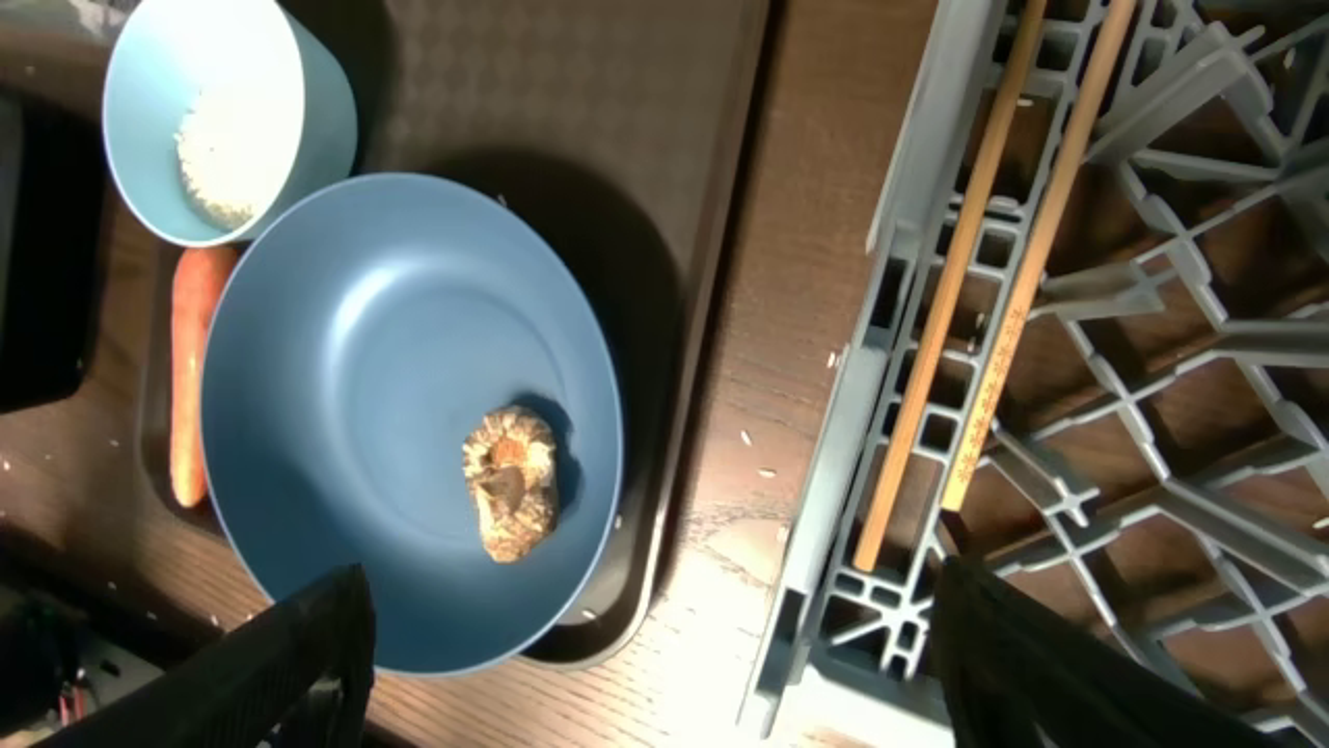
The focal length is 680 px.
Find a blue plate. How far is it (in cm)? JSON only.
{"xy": [403, 321], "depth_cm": 31.4}
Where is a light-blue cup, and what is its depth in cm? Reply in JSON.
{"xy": [196, 44], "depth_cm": 31.6}
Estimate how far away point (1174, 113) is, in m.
0.174
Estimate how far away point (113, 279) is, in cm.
38.2
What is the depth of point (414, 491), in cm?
31.9
